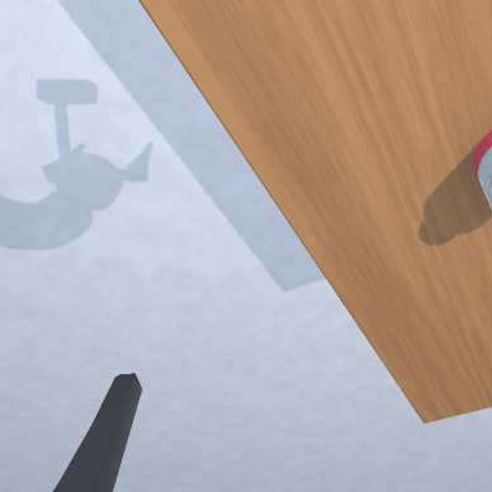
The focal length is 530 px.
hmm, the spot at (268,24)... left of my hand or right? left
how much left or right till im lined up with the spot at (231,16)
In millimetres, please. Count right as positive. -54
